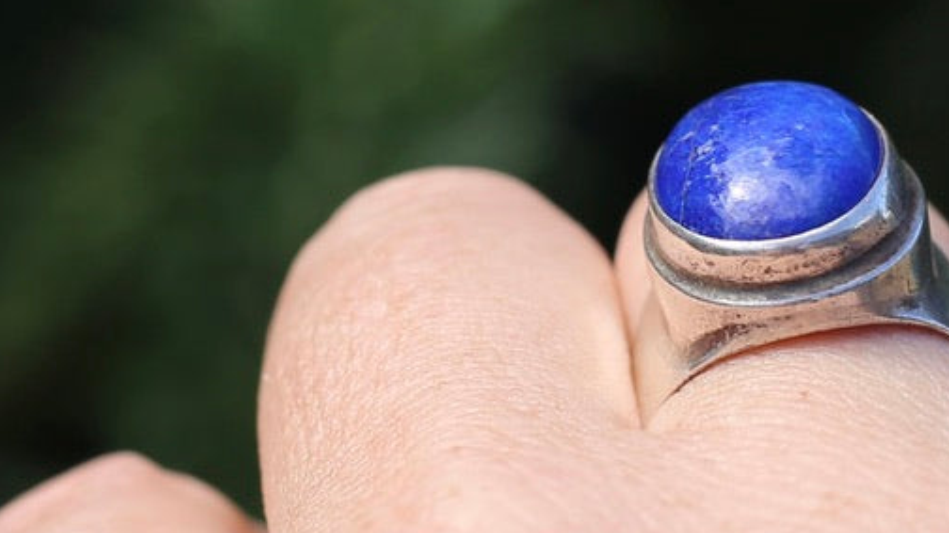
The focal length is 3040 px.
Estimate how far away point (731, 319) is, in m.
0.182
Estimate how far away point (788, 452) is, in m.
0.175
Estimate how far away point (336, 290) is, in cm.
19.6
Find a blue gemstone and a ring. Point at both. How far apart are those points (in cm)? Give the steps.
Blue gemstone: at (767, 161), depth ≈ 18.1 cm
Ring: at (786, 236), depth ≈ 17.9 cm
Difference in the image plane ≈ 0.5 cm
Depth difference = 18.1 - 17.9 = 0.2 cm
Total distance = sqrt(difference in the image plane^2 + depth difference^2) = sqrt(0.5^2 + 0.2^2) = 0.5 cm
